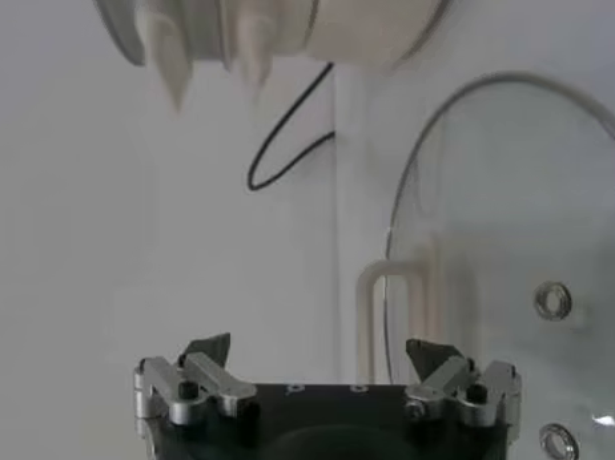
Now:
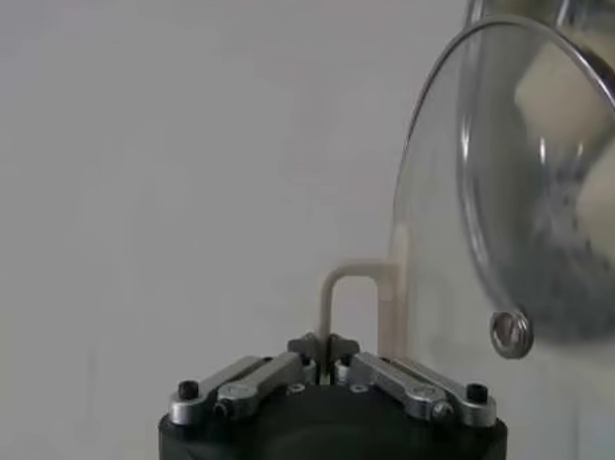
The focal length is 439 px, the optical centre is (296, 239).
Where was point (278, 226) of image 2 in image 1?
[51, 111]
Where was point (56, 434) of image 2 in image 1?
out of view
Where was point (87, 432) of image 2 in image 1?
out of view
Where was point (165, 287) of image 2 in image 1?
out of view
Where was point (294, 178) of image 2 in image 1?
[66, 68]
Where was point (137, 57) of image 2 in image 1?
out of view
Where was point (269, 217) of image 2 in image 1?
[42, 103]
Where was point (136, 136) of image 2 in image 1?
out of view
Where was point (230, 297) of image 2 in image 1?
[3, 179]
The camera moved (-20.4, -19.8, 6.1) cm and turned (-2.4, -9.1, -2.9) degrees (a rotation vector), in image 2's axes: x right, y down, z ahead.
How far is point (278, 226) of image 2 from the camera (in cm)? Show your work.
Same point in image 1: (51, 111)
Lens distortion: small
Corrected for the turn = (51, 111) rotated by (2.4, 9.1, 2.9) degrees = (140, 91)
Shift in x = 140 − 278 = -138 px
Pixels from centre = 140 − 296 = -156 px
Depth = (focal length × move right − pixels from centre × move ahead) / shift = (439 × (-20.4) − (-156) × 6.1) / (-138) = (-8955.6 − (-951.6)) / (-138) = -8004 / (-138) = 58.0 cm
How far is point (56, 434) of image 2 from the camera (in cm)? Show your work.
Same point in image 1: out of view, so can't triangulate
Depth by eye ≈ 56.8 cm
